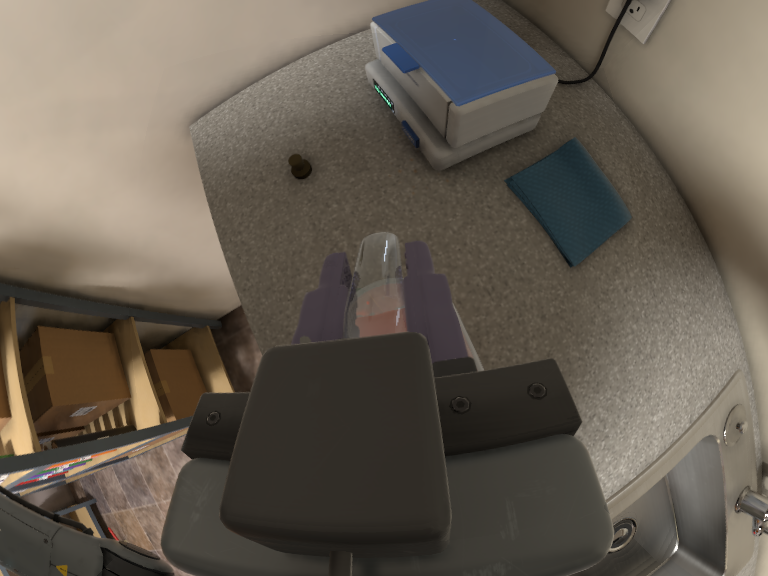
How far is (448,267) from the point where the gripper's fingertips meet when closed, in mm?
206

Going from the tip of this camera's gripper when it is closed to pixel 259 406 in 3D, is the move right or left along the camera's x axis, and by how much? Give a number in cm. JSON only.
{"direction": "left", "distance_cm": 1.8}

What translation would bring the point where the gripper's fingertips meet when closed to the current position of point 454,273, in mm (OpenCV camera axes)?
(79, -8, 190)

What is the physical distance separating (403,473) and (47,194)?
0.697m

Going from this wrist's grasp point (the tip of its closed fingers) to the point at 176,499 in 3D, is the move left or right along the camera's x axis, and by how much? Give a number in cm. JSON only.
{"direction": "left", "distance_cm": 4.5}

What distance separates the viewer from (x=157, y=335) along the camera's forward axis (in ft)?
3.709

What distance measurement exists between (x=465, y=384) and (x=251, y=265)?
0.360 meters

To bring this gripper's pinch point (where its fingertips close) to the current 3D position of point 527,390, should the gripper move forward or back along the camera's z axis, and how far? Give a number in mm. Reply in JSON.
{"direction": "back", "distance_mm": 93}

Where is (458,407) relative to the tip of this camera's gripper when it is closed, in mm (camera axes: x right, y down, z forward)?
(18, 34, -93)

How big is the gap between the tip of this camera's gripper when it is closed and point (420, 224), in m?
0.218

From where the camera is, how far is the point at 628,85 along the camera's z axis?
315 millimetres

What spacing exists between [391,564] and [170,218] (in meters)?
0.790

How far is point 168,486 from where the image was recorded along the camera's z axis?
1.238m

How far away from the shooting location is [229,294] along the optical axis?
1.178 metres

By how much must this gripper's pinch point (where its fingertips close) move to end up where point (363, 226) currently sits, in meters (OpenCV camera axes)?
(-0.021, -0.062, 0.211)

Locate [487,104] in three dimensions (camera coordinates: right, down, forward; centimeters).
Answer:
(10.0, -17.7, 26.9)

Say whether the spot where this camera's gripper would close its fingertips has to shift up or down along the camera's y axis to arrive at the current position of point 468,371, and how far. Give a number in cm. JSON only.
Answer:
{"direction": "down", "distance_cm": 3.0}

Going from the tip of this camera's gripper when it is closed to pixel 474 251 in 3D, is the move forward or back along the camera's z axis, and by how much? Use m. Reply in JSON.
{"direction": "forward", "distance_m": 0.192}

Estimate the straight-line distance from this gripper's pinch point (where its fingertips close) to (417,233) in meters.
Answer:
0.213

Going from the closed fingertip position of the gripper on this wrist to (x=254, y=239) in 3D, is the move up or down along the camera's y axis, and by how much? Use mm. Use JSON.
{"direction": "up", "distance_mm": 53}
